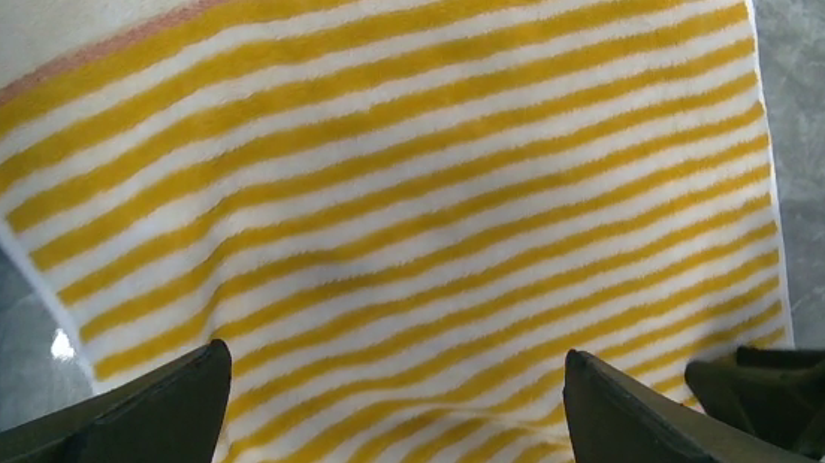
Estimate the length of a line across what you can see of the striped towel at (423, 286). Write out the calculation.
Real size ≈ 36.2 cm
Edge pixels: (38, 286), (783, 286)
Size in pixels = 783 − 38 = 745 px
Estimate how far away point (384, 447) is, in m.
0.269
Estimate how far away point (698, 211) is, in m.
0.294
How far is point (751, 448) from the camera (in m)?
0.085
